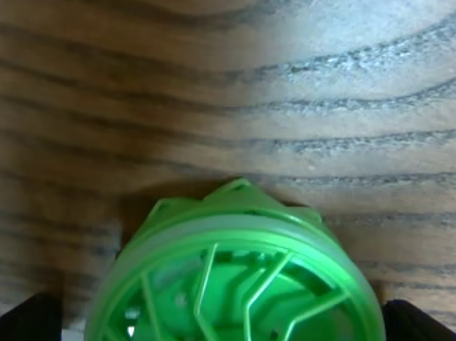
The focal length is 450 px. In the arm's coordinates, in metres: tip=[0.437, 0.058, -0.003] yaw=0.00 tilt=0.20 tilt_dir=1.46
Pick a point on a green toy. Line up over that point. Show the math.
Green toy: pixel (236, 319)
Going straight down, the gripper lands at: (219, 314)
Gap right in the image ≈ 0.003 m
Gap up in the image ≈ 0.012 m
Image right, in the arm's axes = (cos(yaw), sin(yaw)) = (cos(0.00), sin(0.00)) = (1.000, 0.000)
Image up, in the arm's axes = (-sin(yaw), cos(yaw)) = (0.000, 1.000)
Move = gap right * image right + gap up * image up = 0.003 * (1.000, 0.000) + 0.012 * (0.000, 1.000) = (0.003, 0.012) m
New position = tip + move = (0.437, 0.058) + (0.003, 0.012) = (0.440, 0.070) m
Distance to move = sqrt(0.003^2 + 0.012^2) = 0.012 m
Already lined up (within 0.02 m)? 0.012 < 0.02, so yes
